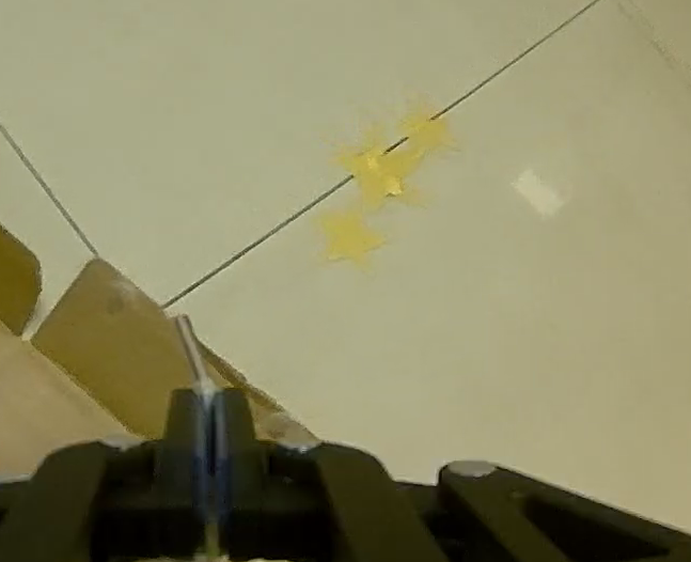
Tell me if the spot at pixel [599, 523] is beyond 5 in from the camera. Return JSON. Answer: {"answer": false}
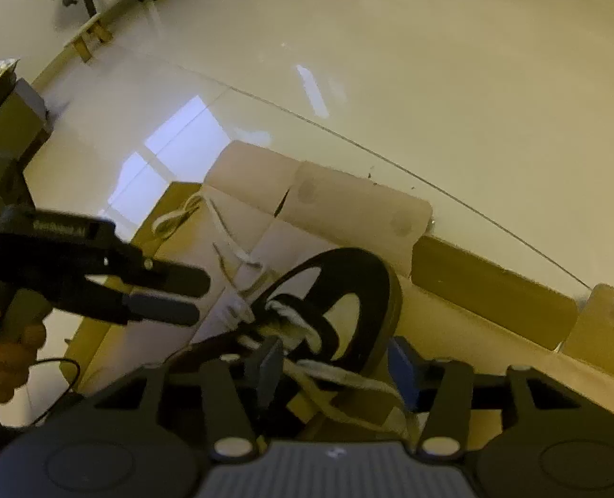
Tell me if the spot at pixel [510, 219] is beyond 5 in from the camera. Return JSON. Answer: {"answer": true}
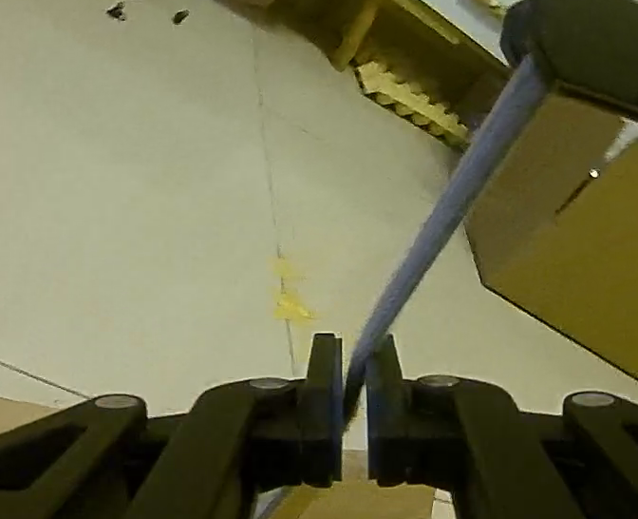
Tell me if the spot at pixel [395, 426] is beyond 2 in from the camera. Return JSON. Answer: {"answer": true}
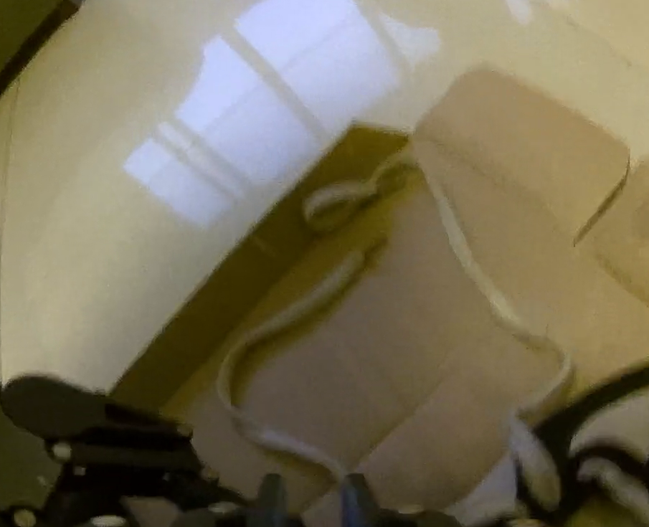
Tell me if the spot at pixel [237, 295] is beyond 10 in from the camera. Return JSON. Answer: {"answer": true}
